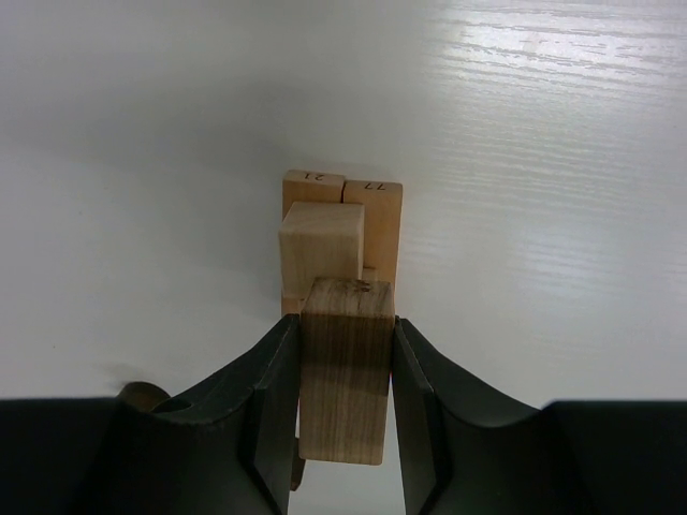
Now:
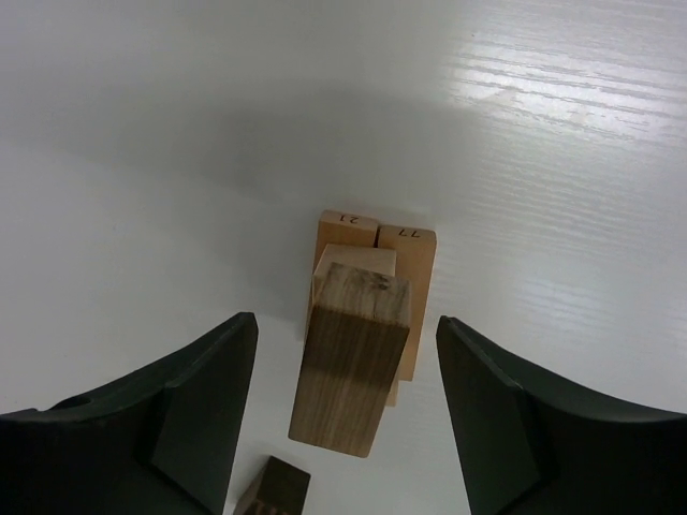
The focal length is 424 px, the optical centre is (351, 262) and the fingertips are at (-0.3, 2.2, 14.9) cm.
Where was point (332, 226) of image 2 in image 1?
[297, 184]
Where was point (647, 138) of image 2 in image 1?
[605, 62]
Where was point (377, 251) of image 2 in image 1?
[344, 206]
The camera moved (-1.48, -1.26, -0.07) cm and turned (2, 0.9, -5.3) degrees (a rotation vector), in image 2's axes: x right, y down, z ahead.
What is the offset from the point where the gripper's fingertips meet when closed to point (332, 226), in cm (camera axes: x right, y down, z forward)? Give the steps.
Match in image 1: (297, 184)
Lens distortion: small
Corrected for the turn = (297, 184) rotated by (-2, -0.9, 5.3) degrees = (297, 194)
Parallax in x = 297 − 332 = -35 px
Pixels from centre = 297 − 351 = -54 px
Depth = (focal length × move right − pixels from centre × move ahead) ÷ parallax = (424 × (-1.48) − (-54) × (-0.07)) ÷ (-35) = (-627.52 − 3.78) ÷ (-35) = -631.3 ÷ (-35) = 18.0 cm
Right of the camera = (x − centre x) × depth ÷ focal length = (332 − 351) × 18.0 ÷ 424 = -0.8 cm
Down from the camera = (y − centre y) × depth ÷ focal length = (226 − 262) × 18.0 ÷ 424 = -1.5 cm
From the fingertips = (right, down, depth) − fingertips = (-0.8, -1.5, 18.0) − (-0.3, 2.2, 14.9) = (-0.5, -3.7, 3.1) cm
Is that point where the fingertips would close? no
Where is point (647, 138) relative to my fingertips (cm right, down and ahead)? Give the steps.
Match in image 1: (605, 62)
Lens distortion: small
Corrected for the turn = (605, 62) rotated by (-2, -0.9, 5.3) degrees = (609, 105)
Parallax in x = 609 − 647 = -38 px
Pixels from centre = 609 − 351 = 258 px
Depth = (focal length × move right − pixels from centre × move ahead) ÷ parallax = (424 × (-1.48) − 258 × (-0.07)) ÷ (-38) = (-627.52 − (-18.06)) ÷ (-38) = -609.46 ÷ (-38) = 16.0 cm
Right of the camera ≈ 11.3 cm
Down from the camera ≈ -4.8 cm
From the fingertips = (right, down, depth) − fingertips = (11.3, -4.8, 16.0) − (-0.3, 2.2, 14.9) = (11.6, -7.0, 1.1) cm
Is that point where the fingertips would close? no
